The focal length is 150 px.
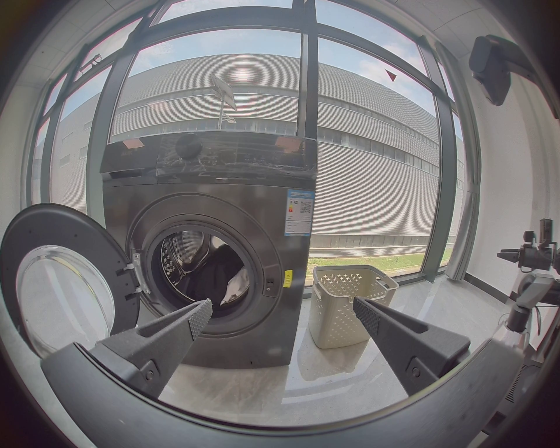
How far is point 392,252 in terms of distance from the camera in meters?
1.098

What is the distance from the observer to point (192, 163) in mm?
294

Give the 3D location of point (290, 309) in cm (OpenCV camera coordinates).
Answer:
(3.5, 25.9, 42.4)

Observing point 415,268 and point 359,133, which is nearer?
point 359,133

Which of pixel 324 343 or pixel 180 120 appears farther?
pixel 180 120

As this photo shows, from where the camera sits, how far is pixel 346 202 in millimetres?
945

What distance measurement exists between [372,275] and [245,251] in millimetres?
745

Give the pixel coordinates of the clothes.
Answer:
(215, 274)

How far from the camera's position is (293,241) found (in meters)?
0.378

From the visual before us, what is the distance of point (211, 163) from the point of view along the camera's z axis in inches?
11.88

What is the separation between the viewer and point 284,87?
770 millimetres

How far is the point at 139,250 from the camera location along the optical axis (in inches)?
12.90

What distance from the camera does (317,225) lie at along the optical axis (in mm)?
950

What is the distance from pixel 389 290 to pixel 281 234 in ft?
1.859

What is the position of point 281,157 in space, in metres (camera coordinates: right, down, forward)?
(0.006, -0.147, 0.326)

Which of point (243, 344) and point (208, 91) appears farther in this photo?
point (208, 91)

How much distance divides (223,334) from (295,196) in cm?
48.9

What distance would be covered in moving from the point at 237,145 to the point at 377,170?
3.384 ft
